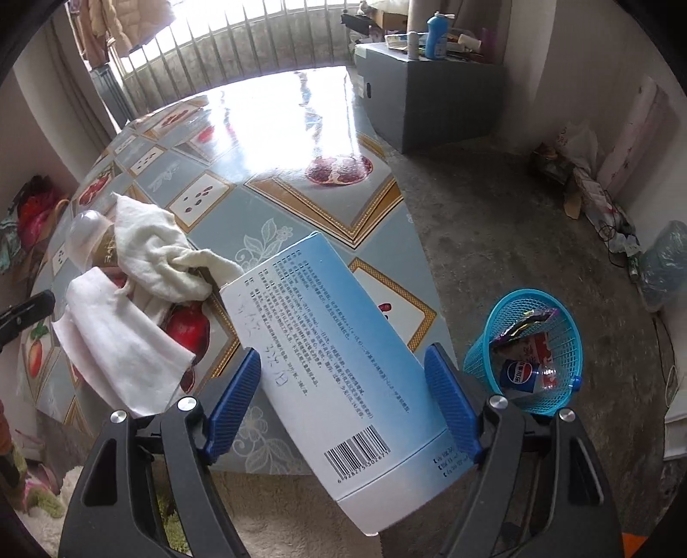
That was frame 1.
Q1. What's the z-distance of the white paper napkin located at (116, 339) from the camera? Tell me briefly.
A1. It's 5.5 in away.

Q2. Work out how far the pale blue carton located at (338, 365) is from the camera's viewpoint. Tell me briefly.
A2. Its depth is about 4.7 in.

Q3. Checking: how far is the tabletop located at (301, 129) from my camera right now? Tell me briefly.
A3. 10.8 in or so.

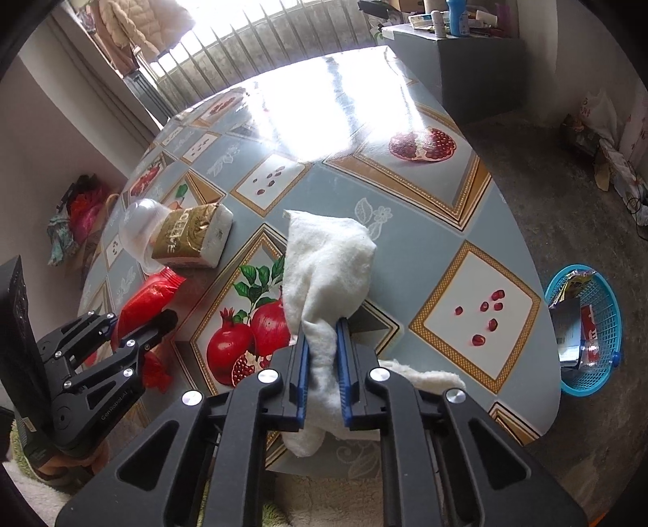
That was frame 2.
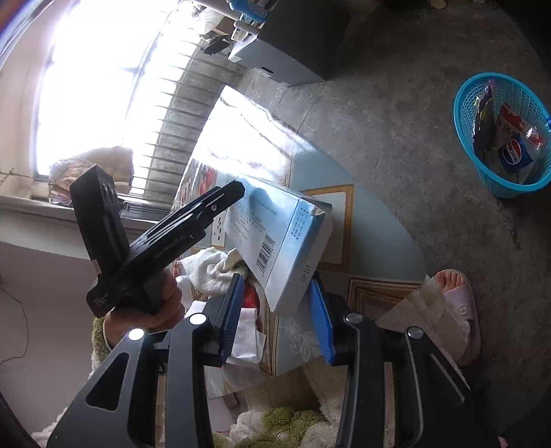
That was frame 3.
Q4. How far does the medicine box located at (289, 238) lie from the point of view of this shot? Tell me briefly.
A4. The camera is 4.9 in from the medicine box located at (289, 238).

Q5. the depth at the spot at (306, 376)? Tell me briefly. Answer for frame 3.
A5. Close to 7.4 in.

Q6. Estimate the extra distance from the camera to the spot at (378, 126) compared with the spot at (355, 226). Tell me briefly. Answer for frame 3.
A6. Roughly 18.1 in.

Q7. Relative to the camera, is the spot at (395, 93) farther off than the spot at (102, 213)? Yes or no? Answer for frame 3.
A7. yes

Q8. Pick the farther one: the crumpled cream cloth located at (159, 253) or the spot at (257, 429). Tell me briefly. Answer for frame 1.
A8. That's the crumpled cream cloth located at (159, 253).

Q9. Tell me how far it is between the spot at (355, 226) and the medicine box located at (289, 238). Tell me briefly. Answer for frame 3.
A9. 2.1 in

